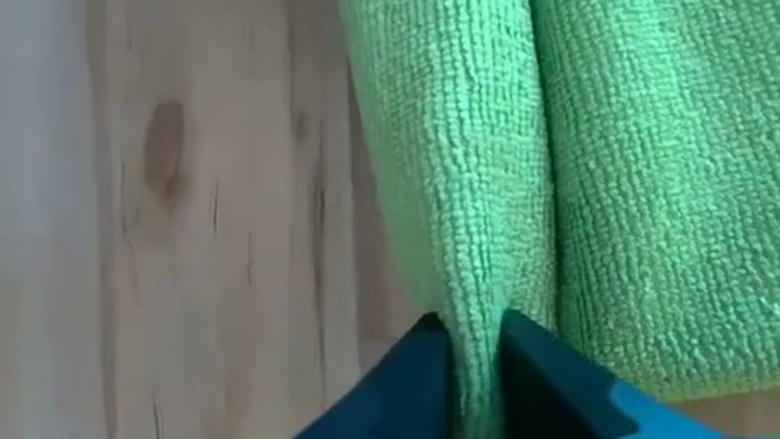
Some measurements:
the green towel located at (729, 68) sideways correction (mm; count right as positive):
56
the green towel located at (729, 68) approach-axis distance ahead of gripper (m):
0.025
